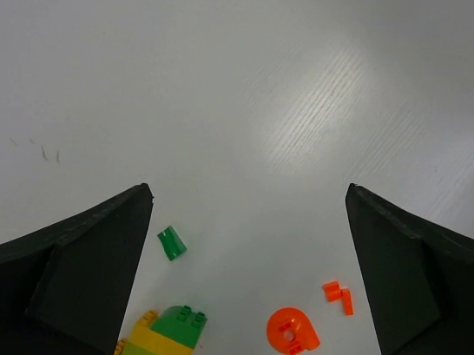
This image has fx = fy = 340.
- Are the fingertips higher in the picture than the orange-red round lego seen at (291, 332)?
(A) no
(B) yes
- B
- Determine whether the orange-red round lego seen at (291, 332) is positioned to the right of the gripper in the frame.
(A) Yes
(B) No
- A
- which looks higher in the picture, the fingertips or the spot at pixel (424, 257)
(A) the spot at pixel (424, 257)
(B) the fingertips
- B
